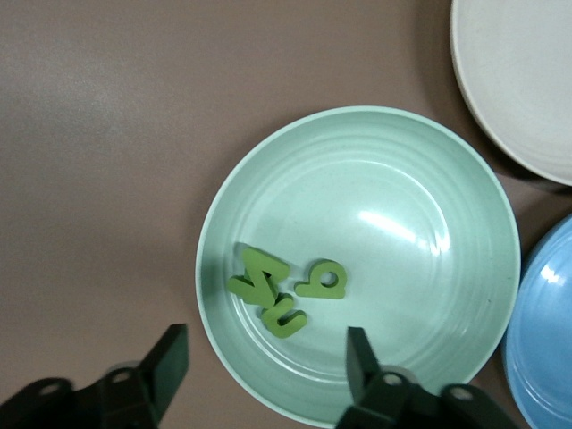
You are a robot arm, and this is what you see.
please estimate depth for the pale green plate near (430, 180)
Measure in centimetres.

about 22.1 centimetres

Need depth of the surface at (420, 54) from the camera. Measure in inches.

about 8.7 inches

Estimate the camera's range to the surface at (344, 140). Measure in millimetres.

about 211 millimetres

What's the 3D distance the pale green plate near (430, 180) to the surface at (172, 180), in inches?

about 6.4 inches

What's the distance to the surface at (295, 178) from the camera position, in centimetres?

about 21.7 centimetres

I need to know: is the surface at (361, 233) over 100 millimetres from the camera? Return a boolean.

true

